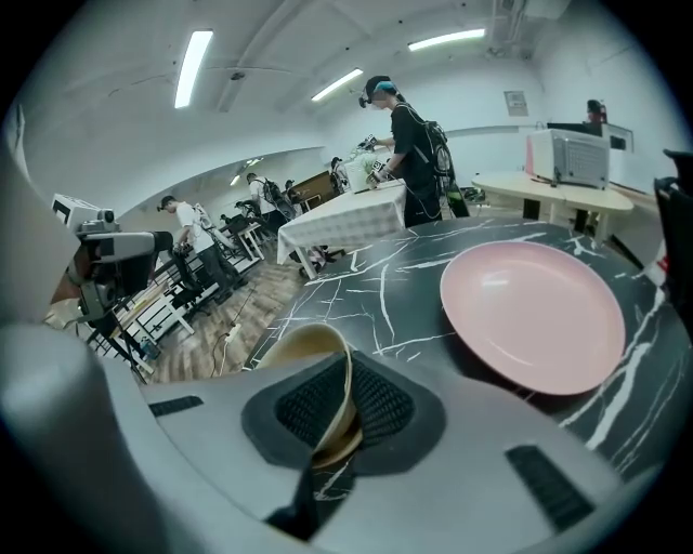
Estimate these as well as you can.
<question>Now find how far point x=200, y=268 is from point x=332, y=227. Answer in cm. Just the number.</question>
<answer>317.4</answer>
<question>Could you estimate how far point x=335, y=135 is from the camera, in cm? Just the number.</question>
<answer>396.2</answer>
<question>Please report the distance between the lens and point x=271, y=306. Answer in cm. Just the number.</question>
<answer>171.7</answer>
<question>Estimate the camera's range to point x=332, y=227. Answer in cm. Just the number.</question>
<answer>91.3</answer>
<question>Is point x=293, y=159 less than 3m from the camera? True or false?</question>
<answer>False</answer>
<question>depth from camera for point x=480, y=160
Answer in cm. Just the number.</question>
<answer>259.2</answer>
